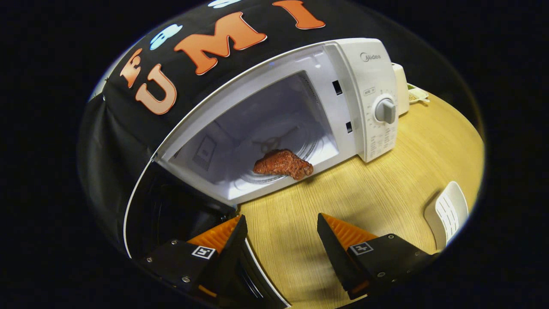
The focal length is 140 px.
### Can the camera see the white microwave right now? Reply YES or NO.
YES

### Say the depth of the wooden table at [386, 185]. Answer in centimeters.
About 19.3 centimetres

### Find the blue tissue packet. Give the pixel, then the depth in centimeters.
Blue tissue packet not visible

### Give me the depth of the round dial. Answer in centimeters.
About 13.2 centimetres

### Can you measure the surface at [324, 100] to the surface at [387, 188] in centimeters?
About 20.0 centimetres

